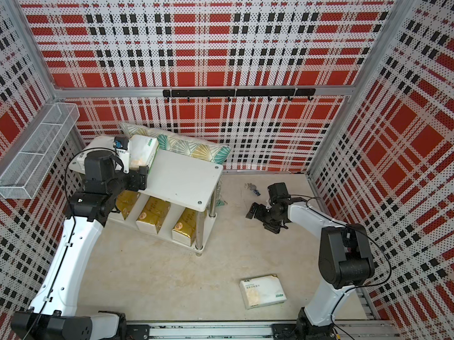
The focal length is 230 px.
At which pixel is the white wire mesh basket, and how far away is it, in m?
(21, 178), 0.697 m
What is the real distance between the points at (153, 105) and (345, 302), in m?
0.949
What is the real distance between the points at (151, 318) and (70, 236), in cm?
49.6
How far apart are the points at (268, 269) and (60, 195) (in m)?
0.917
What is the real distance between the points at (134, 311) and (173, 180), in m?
0.500
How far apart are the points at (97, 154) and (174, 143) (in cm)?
35.2
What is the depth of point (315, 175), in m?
1.246
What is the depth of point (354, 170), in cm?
95.2
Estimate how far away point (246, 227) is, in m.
1.028
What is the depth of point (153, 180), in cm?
74.2
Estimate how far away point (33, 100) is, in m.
0.824
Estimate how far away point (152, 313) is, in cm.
80.9
